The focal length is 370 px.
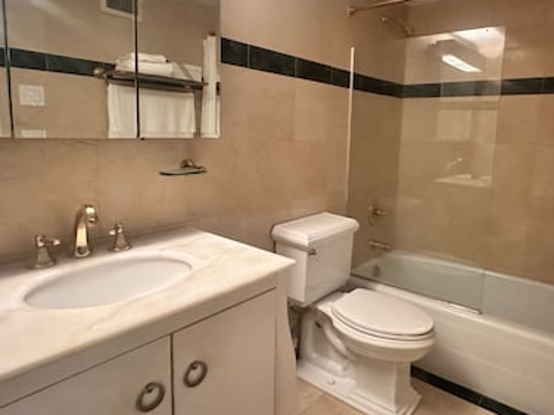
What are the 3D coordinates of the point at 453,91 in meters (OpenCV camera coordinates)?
(1.14, -0.75, 2.19)

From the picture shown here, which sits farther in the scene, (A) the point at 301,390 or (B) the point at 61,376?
(A) the point at 301,390

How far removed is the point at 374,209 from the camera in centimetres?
243

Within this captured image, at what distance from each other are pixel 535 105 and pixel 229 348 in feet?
7.08

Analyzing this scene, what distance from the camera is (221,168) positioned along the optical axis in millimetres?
1564

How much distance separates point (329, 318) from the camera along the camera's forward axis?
1.81 meters

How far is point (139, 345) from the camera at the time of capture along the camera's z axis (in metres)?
0.82

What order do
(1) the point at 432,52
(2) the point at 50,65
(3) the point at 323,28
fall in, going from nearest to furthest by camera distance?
1. (2) the point at 50,65
2. (3) the point at 323,28
3. (1) the point at 432,52

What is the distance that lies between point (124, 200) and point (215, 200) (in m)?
0.37

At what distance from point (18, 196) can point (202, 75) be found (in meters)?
0.70

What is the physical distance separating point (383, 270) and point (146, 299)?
1783mm

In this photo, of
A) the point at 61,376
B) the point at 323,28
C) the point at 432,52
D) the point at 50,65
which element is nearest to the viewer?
the point at 61,376

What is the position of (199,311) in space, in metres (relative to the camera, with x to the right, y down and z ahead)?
(-0.17, 0.24, 0.91)

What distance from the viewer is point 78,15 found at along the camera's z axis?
1.13 metres

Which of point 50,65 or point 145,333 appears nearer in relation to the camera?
point 145,333

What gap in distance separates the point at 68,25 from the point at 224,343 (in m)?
1.00

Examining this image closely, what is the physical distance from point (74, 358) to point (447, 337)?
5.51 feet

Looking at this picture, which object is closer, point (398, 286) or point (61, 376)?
point (61, 376)

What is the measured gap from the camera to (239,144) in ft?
5.26

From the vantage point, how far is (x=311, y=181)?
1983 mm

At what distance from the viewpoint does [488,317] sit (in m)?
1.73

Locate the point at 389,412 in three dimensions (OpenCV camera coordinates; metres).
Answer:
(0.51, 0.90, 1.64)

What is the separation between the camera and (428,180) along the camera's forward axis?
7.90 feet
